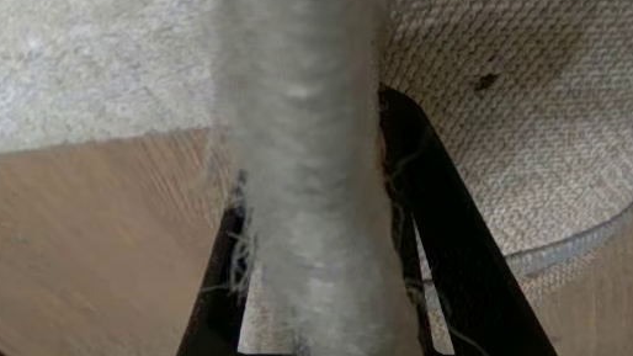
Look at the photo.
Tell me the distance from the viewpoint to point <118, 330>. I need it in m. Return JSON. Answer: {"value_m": 0.779}
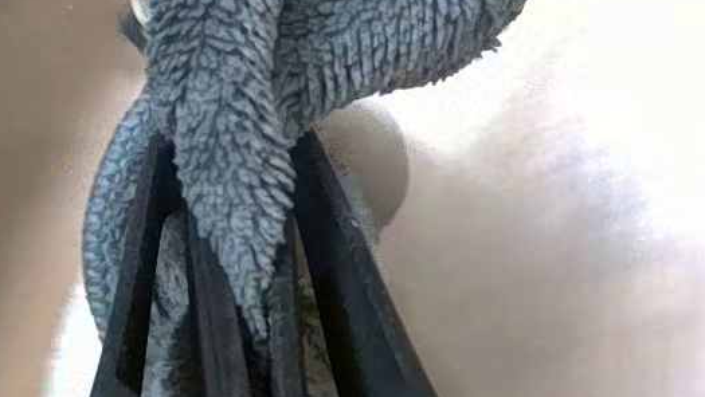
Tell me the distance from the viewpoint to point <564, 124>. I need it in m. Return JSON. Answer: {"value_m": 0.224}
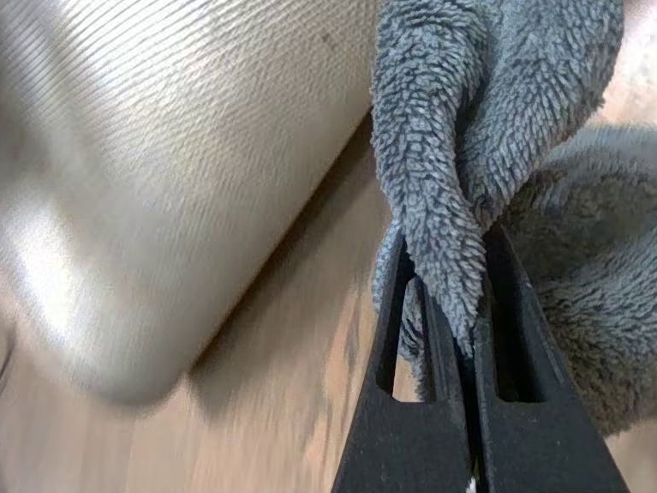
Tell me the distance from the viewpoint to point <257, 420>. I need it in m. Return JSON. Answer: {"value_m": 0.440}
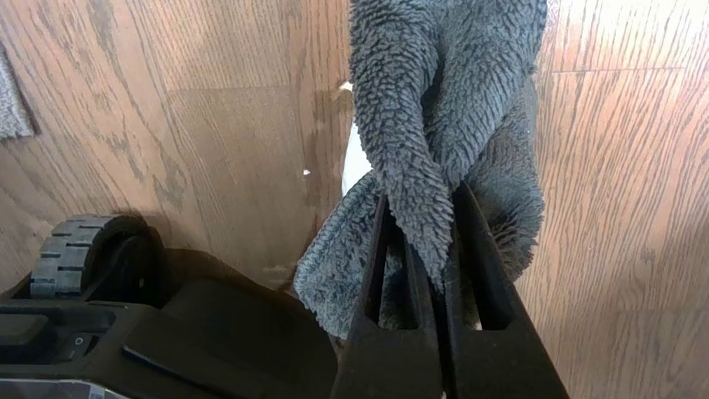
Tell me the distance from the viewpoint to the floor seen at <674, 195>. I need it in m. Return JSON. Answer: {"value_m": 0.495}
